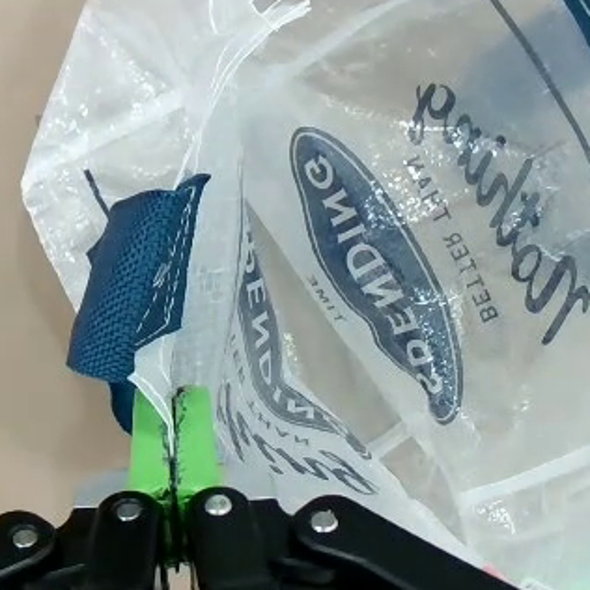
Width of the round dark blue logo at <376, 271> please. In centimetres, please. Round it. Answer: 4 centimetres
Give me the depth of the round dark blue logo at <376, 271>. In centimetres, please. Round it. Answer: 30 centimetres
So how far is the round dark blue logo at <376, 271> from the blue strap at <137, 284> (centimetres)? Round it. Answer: 19 centimetres
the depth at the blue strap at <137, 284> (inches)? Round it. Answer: 5 inches
